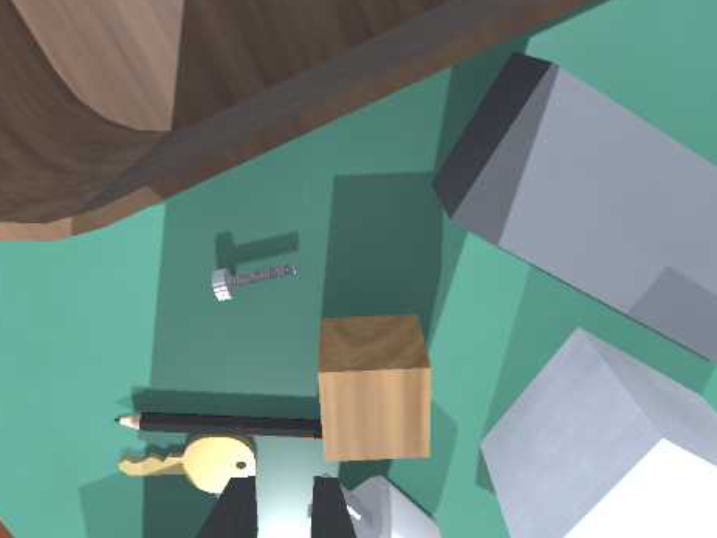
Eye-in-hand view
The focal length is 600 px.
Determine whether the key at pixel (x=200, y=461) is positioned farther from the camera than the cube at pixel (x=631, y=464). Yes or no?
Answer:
yes
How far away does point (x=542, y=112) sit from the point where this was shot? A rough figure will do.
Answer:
14 cm
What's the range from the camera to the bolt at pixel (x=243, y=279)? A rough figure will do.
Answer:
19 cm
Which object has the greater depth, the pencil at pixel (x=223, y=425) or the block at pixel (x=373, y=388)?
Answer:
the pencil
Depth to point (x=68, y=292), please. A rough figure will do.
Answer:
19 cm
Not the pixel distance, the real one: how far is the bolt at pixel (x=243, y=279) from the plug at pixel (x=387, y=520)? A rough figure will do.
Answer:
10 cm
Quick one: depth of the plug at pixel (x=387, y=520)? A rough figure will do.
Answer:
20 cm
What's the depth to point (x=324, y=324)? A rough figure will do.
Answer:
20 cm
